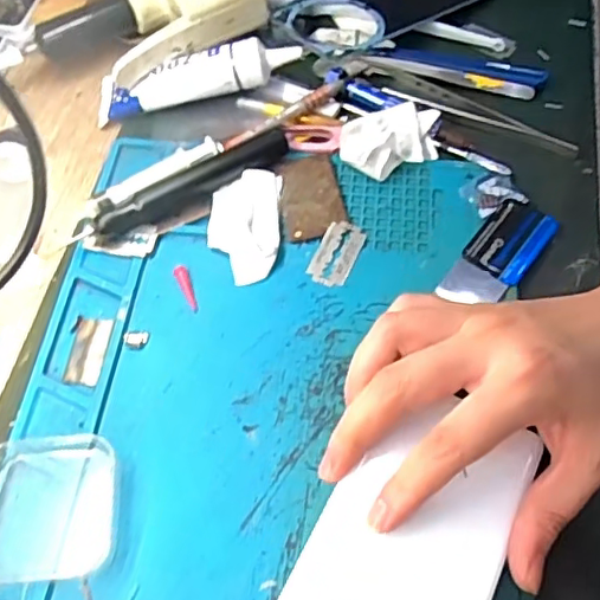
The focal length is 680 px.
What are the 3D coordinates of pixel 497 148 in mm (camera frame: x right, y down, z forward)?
(122, -94, 419)

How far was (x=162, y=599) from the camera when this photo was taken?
29.5cm

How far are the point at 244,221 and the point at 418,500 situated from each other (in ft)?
0.63

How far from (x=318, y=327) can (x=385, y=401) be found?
9.1 centimetres

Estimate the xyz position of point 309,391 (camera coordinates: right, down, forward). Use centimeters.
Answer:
(0.5, 4.6, 34.3)

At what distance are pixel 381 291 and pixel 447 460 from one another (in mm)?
127

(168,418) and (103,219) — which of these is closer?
(168,418)

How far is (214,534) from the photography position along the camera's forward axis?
1.013 ft

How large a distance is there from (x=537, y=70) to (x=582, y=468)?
28.1 cm

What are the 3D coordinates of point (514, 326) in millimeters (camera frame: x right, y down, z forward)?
(89, 11, 281)

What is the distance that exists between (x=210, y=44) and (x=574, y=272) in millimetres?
278

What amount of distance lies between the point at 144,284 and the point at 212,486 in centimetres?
12.2

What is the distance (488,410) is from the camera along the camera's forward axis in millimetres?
264

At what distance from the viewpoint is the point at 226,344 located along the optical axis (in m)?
0.36

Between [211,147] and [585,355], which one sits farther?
[211,147]

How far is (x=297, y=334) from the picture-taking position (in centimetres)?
36.0

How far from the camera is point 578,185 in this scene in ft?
1.33

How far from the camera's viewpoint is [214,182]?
40.4 centimetres

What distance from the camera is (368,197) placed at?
407mm

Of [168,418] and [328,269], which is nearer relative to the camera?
[168,418]

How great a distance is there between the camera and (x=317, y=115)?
43.6 centimetres

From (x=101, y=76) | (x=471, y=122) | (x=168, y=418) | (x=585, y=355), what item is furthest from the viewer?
(x=101, y=76)

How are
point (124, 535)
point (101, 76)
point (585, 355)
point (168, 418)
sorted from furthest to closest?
1. point (101, 76)
2. point (168, 418)
3. point (124, 535)
4. point (585, 355)
